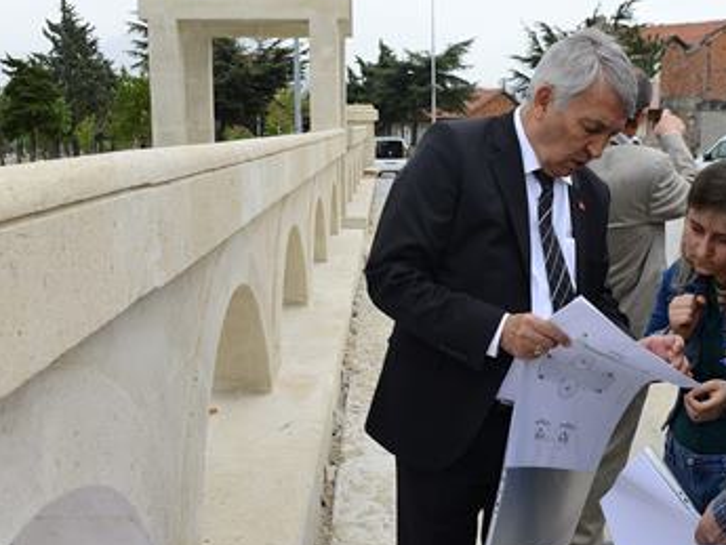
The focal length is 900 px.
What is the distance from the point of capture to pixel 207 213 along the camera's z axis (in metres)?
2.56

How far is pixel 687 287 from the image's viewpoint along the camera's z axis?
8.84ft

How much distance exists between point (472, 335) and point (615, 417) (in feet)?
2.12

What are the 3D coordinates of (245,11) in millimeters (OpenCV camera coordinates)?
(-1668, -3703, 12727)

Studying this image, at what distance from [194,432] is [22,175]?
1443 mm

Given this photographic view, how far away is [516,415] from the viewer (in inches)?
92.6

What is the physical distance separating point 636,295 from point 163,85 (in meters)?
10.8

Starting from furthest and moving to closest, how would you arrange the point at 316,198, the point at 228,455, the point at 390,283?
the point at 316,198
the point at 228,455
the point at 390,283

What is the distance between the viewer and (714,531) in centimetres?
201

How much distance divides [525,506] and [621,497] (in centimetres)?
29

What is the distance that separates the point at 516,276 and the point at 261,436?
7.55 ft

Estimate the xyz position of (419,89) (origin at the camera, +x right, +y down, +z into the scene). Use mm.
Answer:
(3140, -10093, 49239)

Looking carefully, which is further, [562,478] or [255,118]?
[255,118]

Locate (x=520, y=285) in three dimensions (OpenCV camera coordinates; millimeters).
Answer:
(415, 33, 2354)

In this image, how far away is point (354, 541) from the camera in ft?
13.9

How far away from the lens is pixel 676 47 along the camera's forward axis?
41.5 m

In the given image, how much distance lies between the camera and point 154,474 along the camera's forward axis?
214 centimetres

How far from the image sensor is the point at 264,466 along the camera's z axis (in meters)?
3.94

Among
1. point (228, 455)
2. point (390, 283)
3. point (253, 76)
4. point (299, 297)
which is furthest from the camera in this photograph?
point (253, 76)

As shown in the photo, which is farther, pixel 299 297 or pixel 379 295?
pixel 299 297

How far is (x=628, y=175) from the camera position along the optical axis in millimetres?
3467

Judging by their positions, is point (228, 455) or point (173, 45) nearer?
point (228, 455)

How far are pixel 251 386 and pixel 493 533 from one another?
2.67m
